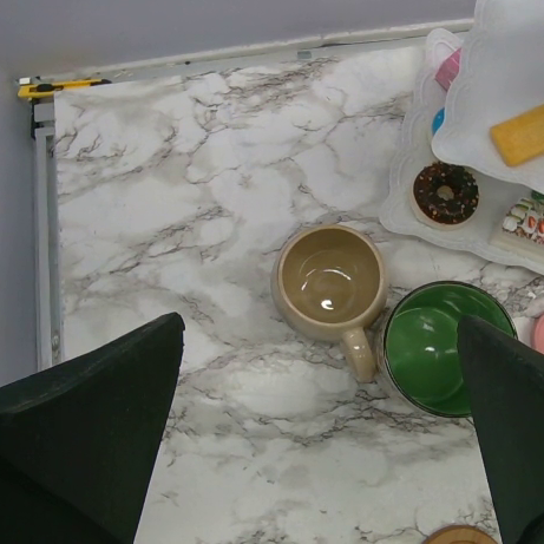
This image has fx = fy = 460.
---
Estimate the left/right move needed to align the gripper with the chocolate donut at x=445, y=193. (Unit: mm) right by 112 millimetres
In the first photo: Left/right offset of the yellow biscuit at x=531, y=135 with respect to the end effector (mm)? right by 155 millimetres
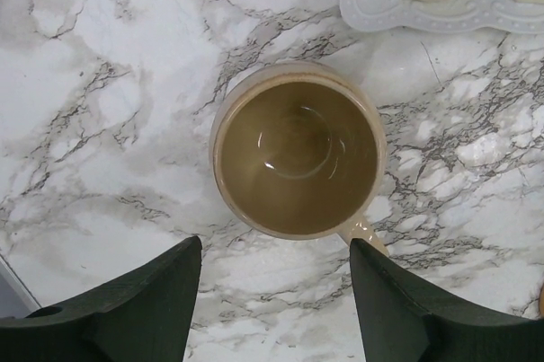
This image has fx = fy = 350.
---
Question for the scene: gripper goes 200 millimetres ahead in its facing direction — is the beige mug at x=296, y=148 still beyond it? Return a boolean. false
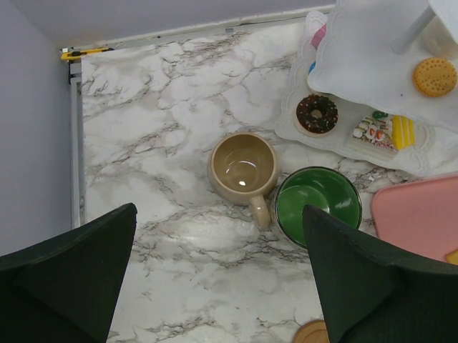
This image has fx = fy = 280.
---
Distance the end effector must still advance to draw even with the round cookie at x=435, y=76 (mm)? approx. 221 millimetres
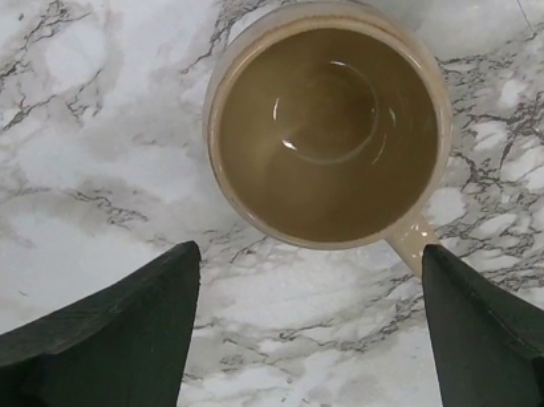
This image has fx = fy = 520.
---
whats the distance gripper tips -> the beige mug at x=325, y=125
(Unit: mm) approx. 128 millimetres
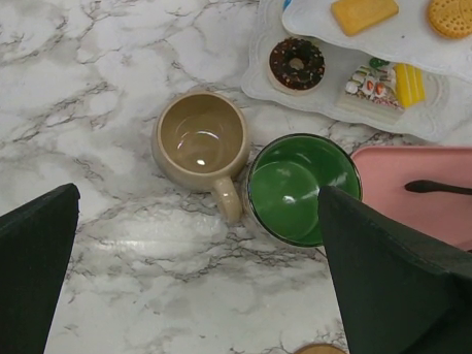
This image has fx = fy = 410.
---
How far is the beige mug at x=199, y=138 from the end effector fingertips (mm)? approx. 310 millimetres
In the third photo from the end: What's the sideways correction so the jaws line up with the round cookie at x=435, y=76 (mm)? right by 250 millimetres
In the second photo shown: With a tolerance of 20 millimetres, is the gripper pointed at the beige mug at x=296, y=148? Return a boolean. false
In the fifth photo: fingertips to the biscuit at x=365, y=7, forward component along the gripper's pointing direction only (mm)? approx. 253 millimetres
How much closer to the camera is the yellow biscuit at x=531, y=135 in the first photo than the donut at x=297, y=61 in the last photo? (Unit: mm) 126 millimetres
